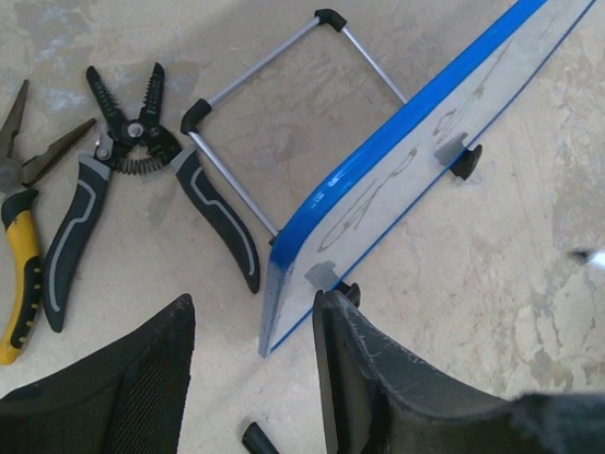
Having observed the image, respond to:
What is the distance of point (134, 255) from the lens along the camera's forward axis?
28.9cm

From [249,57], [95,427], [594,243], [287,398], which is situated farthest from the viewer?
[594,243]

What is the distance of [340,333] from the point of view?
117mm

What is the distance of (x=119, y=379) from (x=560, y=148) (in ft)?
1.477

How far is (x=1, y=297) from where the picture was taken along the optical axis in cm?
26.1

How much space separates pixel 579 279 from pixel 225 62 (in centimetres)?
34.9

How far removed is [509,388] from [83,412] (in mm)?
381

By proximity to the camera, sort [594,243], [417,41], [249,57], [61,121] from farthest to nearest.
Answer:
[594,243] → [417,41] → [249,57] → [61,121]

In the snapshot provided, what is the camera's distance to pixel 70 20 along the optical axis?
0.964 ft

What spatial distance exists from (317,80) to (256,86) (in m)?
0.049

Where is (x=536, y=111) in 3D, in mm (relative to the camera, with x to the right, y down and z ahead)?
(210, -104, 426)

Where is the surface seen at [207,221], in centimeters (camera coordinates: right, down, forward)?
(-6.3, -0.4, 30.8)

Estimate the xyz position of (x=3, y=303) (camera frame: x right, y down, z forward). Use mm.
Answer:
(-170, 44, 261)

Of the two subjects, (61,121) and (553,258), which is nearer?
(61,121)

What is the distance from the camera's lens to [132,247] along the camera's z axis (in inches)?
11.40

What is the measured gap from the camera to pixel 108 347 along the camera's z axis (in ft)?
0.314

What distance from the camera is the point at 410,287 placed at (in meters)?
0.356

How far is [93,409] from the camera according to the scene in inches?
2.58

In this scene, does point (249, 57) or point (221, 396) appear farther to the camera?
point (249, 57)

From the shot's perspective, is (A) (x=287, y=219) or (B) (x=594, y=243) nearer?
(A) (x=287, y=219)

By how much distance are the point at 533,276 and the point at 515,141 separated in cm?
11.6

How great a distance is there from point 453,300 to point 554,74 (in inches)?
9.49

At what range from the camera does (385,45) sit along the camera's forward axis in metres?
0.377
